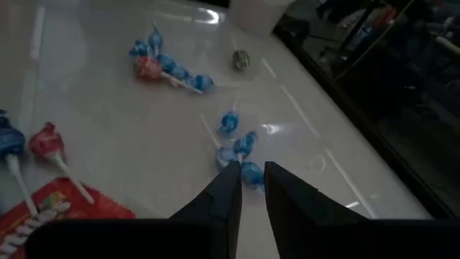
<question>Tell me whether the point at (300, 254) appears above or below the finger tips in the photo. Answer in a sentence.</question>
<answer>The point at (300, 254) appears below the finger tips in the photo.</answer>
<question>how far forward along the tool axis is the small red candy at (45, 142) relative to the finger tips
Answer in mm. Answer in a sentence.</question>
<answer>In the gripper's forward direction, the gap from the tips to the small red candy at (45, 142) measures 66 mm.</answer>
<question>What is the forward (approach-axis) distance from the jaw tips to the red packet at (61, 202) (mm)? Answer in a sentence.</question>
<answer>Ignoring sideways offset, the red packet at (61, 202) is ahead of the fingertips along the tool axis by 38 mm.</answer>
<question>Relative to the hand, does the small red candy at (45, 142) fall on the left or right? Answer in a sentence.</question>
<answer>To bring the tool in line with the small red candy at (45, 142), nudge it left.</answer>
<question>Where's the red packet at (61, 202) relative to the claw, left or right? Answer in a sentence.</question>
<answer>For alignment with the red packet at (61, 202), the direction of travel is left.</answer>
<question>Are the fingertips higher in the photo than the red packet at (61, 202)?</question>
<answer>Yes.</answer>
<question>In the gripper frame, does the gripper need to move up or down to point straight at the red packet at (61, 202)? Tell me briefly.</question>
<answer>The gripper should go down.</answer>
